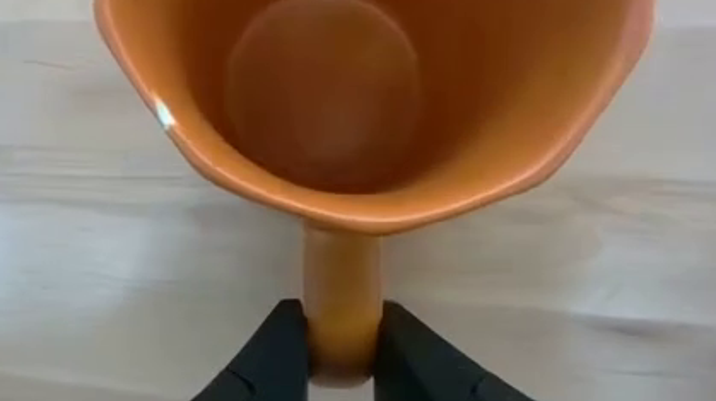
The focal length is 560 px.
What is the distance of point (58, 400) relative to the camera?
7.79 inches

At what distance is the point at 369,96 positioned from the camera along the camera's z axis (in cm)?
13.3

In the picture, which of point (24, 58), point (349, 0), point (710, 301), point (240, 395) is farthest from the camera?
point (24, 58)

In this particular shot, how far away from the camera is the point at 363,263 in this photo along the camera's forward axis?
0.304 ft

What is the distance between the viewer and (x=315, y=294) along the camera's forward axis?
9.2 centimetres

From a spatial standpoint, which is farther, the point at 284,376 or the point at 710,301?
the point at 710,301

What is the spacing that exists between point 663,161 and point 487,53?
4.04 inches

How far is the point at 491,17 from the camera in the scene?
111mm

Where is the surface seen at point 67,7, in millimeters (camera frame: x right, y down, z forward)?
(-111, -74, 203)

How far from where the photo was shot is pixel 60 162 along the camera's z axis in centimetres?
20.1

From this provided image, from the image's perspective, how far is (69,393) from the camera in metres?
0.198

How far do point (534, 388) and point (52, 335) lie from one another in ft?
0.579

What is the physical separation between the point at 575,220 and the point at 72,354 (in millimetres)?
187

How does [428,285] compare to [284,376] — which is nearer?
[284,376]

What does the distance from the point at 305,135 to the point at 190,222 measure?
8.4 cm

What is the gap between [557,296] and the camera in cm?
18.7

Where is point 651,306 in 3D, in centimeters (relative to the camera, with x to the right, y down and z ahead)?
(9.3, 3.4, 18.4)
